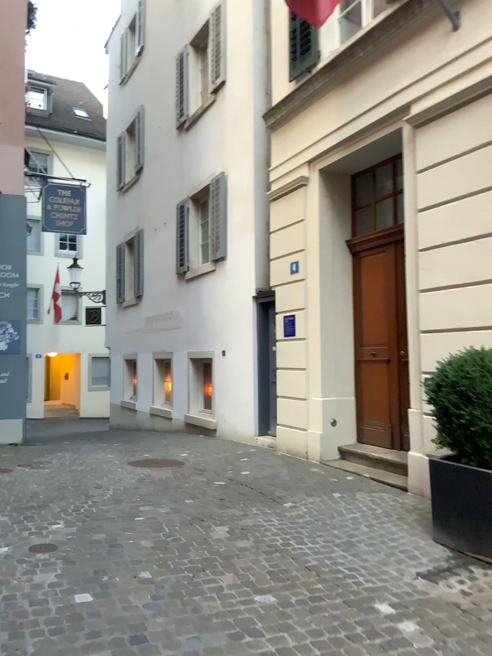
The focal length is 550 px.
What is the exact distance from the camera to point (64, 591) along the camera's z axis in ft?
9.43

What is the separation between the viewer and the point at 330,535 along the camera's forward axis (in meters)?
4.03

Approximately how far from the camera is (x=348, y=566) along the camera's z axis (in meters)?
3.47

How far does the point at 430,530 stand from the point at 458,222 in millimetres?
2530

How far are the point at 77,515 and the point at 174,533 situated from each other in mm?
831

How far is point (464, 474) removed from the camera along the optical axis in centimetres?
367

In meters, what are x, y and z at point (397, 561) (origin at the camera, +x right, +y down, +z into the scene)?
(1.00, 1.58, 3.59)

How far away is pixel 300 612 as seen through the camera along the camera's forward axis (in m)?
2.83

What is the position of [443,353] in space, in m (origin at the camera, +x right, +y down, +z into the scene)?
(1.75, 0.29, 4.82)

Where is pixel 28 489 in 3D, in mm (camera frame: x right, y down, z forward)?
(-1973, 1534, 4969)

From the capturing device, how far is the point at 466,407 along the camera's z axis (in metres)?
3.71

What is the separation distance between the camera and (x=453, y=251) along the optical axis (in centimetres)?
476

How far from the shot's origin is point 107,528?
3943mm

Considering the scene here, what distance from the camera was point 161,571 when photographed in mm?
3229
